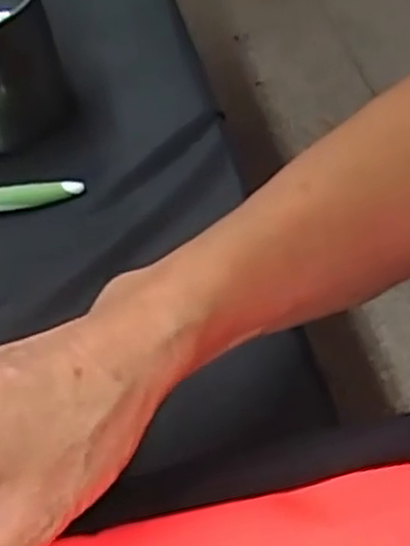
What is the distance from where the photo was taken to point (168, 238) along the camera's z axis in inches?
17.80

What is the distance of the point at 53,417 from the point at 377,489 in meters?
0.127

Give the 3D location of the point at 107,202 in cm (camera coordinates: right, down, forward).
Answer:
(-5.8, -4.3, 46.4)

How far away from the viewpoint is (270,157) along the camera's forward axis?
1.644 metres

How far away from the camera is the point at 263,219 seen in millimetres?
317

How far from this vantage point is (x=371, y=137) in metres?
0.350

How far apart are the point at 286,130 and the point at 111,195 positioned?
129.9cm

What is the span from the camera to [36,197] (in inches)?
18.31

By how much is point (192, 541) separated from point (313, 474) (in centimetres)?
5.5

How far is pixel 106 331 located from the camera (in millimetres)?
278

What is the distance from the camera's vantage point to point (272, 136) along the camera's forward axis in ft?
5.520

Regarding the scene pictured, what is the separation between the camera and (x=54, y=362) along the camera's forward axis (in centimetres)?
26.6

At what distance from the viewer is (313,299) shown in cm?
33.5

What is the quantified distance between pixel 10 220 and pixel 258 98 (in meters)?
1.323

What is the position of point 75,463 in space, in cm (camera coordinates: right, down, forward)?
(-4.2, 6.2, 25.9)

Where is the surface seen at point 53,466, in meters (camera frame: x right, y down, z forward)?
(-0.049, 0.062, 0.257)

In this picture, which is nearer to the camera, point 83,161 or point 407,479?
point 407,479

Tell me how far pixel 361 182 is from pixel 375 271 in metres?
0.044

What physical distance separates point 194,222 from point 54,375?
209 mm
